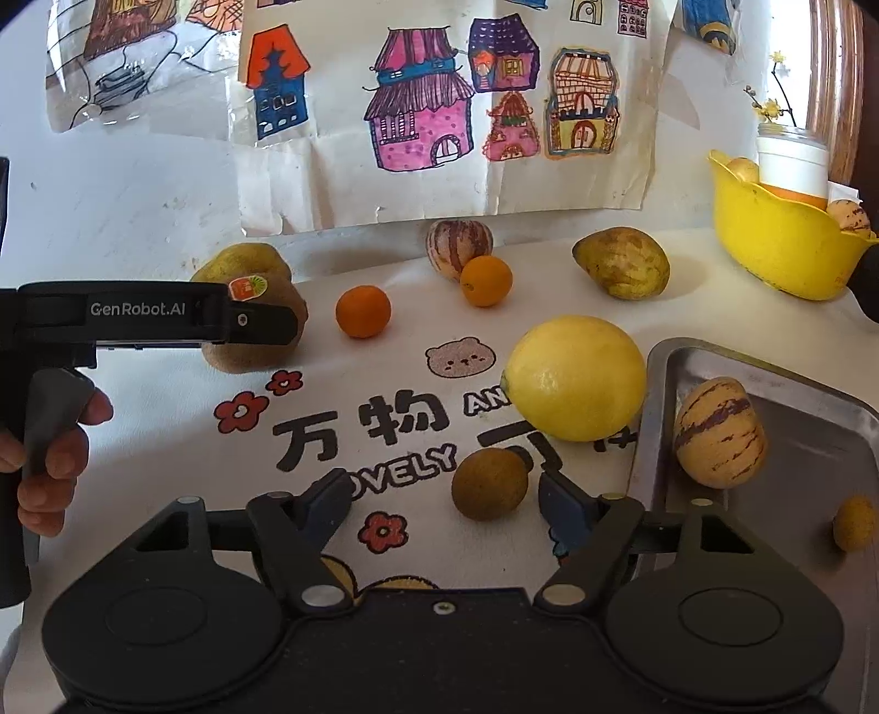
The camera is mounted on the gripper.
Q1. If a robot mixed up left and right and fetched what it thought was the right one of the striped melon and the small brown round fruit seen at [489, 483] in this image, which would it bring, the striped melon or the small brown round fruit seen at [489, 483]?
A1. the small brown round fruit

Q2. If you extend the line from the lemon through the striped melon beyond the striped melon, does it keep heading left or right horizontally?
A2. right

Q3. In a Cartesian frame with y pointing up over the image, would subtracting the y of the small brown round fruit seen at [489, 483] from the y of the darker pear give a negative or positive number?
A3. positive

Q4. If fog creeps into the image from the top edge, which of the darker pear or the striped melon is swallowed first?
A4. the darker pear

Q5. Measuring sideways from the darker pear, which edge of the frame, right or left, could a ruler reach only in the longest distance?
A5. left

